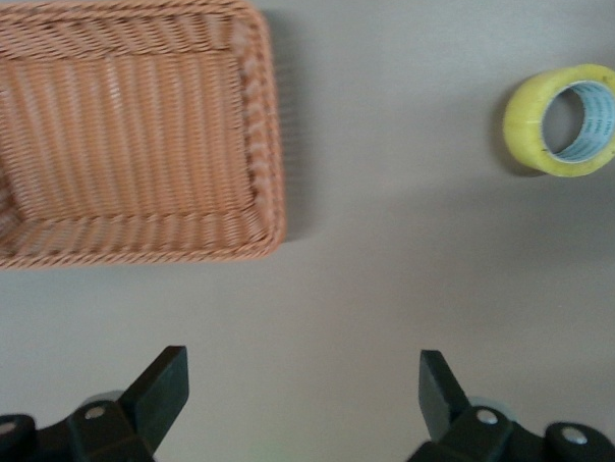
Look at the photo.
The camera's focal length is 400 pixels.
Operator: How far past the fingertips, in the pointing direction, is the brown wicker basket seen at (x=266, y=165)?
A: 479 mm B: 225 mm
Robot: B
Operator: is the gripper right of the brown wicker basket
A: Yes B: No
Robot: A
